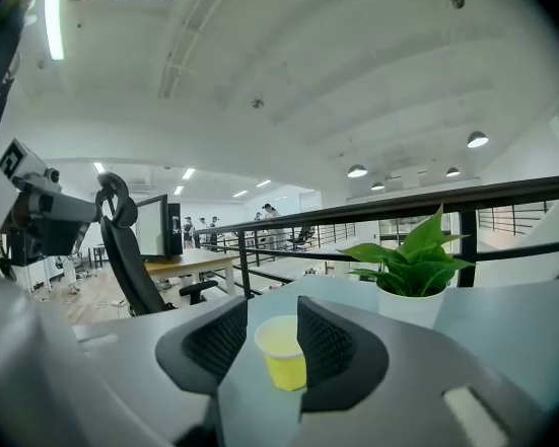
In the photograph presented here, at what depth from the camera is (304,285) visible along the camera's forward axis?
0.503m

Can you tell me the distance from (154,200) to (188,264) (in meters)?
0.528

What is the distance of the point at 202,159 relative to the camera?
8.501 ft

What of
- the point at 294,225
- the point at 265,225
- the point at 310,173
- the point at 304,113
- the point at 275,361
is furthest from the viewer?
the point at 310,173

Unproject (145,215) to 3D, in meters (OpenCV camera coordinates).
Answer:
(-1.009, -0.063, 0.930)

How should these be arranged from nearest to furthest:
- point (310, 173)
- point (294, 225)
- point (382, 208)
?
1. point (382, 208)
2. point (294, 225)
3. point (310, 173)

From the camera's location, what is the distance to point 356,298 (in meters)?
0.369

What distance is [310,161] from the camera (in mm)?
4877

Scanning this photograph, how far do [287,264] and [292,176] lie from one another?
2.466 metres

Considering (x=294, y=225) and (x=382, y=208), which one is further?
(x=294, y=225)

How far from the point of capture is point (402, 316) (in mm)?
167

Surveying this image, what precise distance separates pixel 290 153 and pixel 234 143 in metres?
1.766

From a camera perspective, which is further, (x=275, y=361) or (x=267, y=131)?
(x=267, y=131)

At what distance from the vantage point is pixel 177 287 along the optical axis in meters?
2.314

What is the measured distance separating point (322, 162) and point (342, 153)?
79.1 cm

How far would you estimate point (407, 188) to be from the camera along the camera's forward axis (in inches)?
188.94

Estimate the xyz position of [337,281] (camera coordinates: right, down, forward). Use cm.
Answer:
(20.6, 20.4, 51.2)

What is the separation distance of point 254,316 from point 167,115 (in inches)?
130.62

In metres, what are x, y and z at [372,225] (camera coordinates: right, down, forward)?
(4.631, 0.097, 7.044)

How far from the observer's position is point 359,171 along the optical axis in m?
3.563

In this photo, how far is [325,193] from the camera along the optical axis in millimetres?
5720

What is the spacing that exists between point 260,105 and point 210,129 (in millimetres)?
1184

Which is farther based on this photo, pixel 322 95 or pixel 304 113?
pixel 304 113
